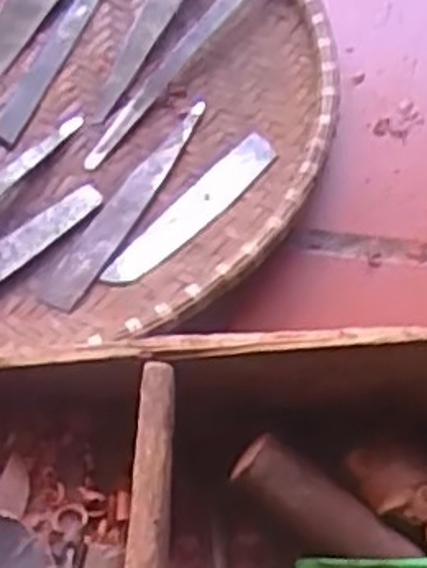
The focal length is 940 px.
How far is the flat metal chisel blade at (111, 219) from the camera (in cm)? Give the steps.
Edges: (205, 103), (41, 301)
True size ≈ 13.2 cm
Size in the image = √((205 − 41)² + (301 − 103)²) = 257 px
Depth = focal length × true size / size in the image = 940 × 13.2 / 257 = 48.3 cm
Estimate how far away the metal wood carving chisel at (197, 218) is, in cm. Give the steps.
Edges: (113, 284), (269, 143)
True size ≈ 10.9 cm
Size in the image = √((269 − 113)² + (284 − 143)²) = 210 px
Depth = focal length × true size / size in the image = 940 × 10.9 / 210 = 48.8 cm
